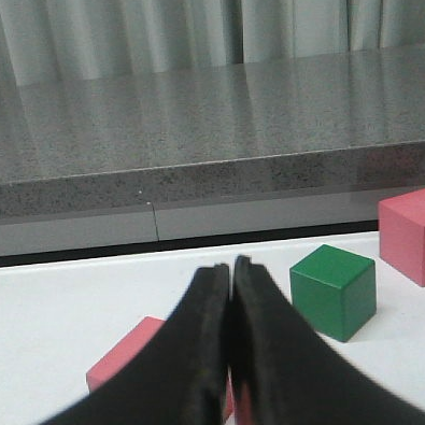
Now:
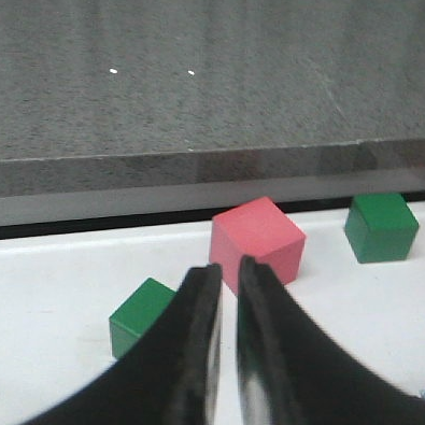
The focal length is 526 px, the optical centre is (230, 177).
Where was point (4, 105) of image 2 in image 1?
[187, 139]
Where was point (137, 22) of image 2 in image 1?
[288, 90]
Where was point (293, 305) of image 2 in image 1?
on the gripper
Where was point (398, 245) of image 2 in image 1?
out of view
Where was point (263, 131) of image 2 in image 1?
[419, 132]
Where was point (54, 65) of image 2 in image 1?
[223, 117]
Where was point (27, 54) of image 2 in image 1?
[201, 114]
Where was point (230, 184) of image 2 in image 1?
[392, 186]
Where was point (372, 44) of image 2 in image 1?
out of view
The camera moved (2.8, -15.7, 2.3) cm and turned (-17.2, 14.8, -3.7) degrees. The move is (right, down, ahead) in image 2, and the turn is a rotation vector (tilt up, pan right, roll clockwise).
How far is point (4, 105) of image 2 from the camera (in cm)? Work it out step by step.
Match in image 1: (187, 139)
Lens distortion: small
Without the rotation = (187, 139) rotated by (17.2, -14.8, 3.7) degrees = (43, -45)
Shift in y = -45 - 105 = -150 px
Pixels from centre = -45 - 177 = -222 px
Depth = (focal length × move down - pixels from centre × move ahead) / shift = (526 × (-15.7) - (-222) × 2.3) / (-150) = (-8258.2 - (-510.6)) / (-150) = -7747.6 / (-150) = 51.7 cm
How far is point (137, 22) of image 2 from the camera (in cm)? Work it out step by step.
Match in image 1: (288, 90)
Lens distortion: small
Without the rotation = (288, 90) rotated by (17.2, -14.8, 3.7) degrees = (161, -88)
Shift in y = -88 - 22 = -110 px
Pixels from centre = -88 - 177 = -265 px
Depth = (focal length × move down - pixels from centre × move ahead) / shift = (526 × (-15.7) - (-265) × 2.3) / (-110) = (-8258.2 - (-609.5)) / (-110) = -7648.7 / (-110) = 69.5 cm
